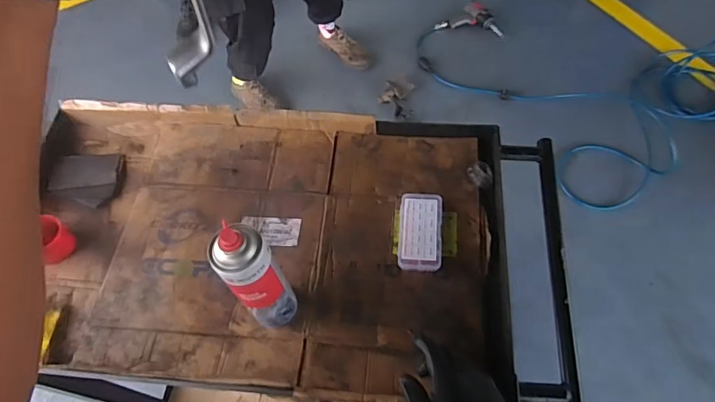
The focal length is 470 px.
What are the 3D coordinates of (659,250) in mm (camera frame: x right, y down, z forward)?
(996, 164, 1531)

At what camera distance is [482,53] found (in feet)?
6.709

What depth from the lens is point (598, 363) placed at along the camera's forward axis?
4.911 feet

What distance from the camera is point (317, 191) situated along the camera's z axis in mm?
800

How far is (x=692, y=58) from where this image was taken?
1.856 meters

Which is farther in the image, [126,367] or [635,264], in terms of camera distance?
[635,264]

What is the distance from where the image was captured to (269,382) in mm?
618

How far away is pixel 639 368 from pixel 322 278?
1.238 m

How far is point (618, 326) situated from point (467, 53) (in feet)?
4.062

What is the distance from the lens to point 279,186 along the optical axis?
2.686 feet

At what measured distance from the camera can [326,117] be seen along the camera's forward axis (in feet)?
2.749

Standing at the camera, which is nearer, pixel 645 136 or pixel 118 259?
pixel 118 259

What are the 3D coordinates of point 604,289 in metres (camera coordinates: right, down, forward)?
(0.823, 0.295, 1.550)

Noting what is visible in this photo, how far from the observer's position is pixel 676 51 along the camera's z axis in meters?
1.914

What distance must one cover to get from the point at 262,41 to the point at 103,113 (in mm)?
797

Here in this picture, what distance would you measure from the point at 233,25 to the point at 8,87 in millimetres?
1437

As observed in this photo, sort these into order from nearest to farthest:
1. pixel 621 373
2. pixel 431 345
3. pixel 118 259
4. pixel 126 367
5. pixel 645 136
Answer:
1. pixel 431 345
2. pixel 126 367
3. pixel 118 259
4. pixel 621 373
5. pixel 645 136

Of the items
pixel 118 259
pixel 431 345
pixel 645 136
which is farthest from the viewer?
pixel 645 136

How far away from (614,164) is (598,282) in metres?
0.417

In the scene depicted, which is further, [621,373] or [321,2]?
[321,2]

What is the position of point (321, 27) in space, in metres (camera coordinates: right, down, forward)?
(-0.151, -0.739, 2.014)

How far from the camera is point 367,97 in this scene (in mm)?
1986

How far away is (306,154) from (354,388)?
0.410 meters
